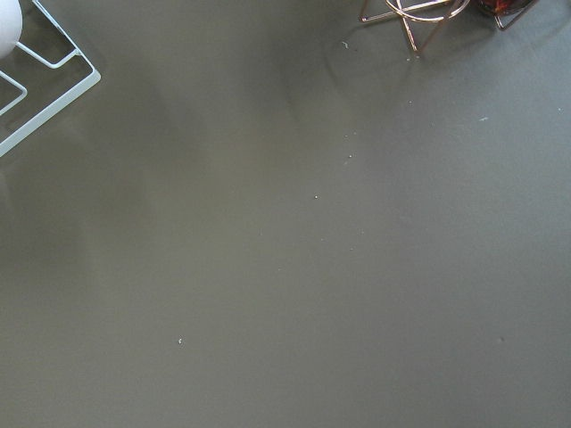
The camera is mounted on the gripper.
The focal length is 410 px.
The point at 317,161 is 0 millimeters above the work surface.
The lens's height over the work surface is 367 millimeters.
